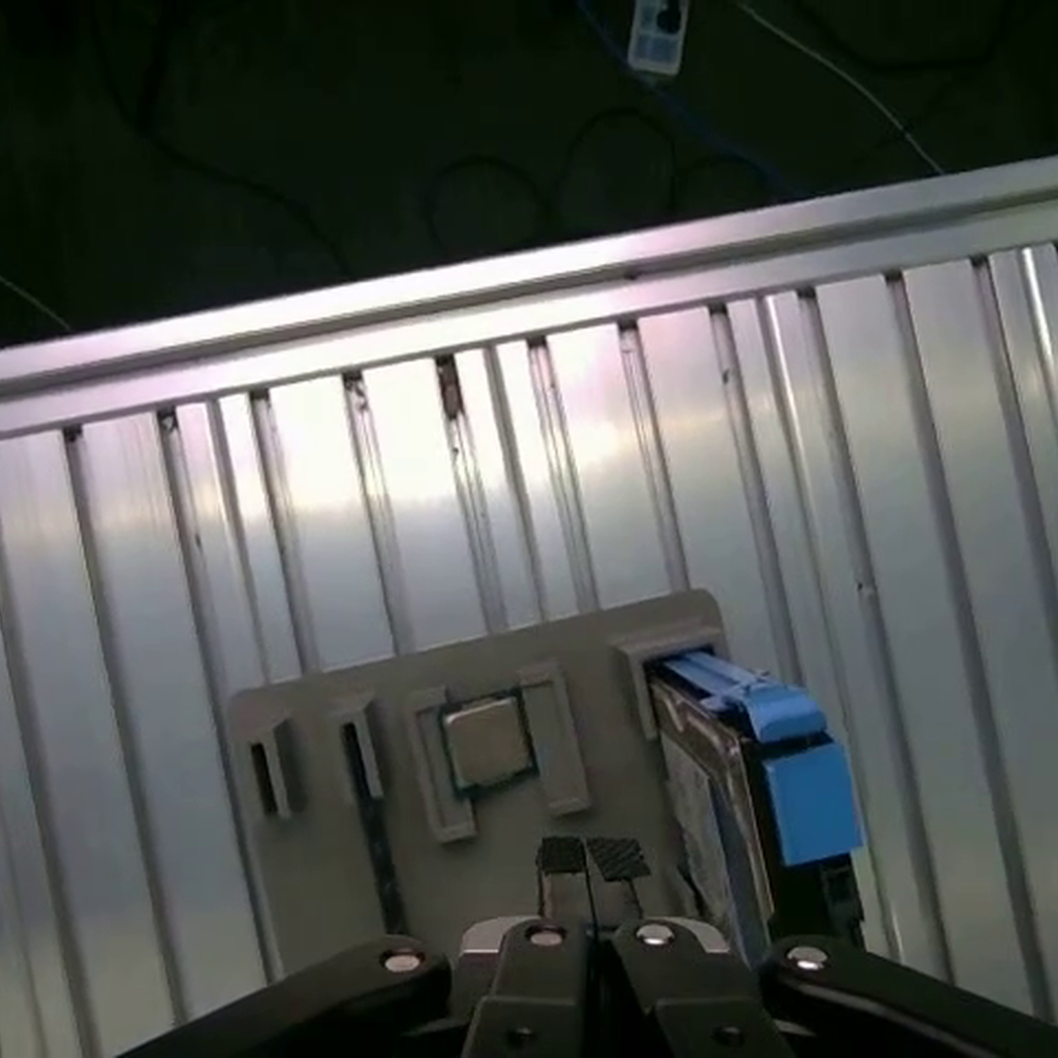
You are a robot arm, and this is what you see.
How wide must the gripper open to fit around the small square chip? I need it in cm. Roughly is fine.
About 3 cm.
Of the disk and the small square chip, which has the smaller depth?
The disk.
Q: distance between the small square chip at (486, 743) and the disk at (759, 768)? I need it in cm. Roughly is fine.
About 16 cm.
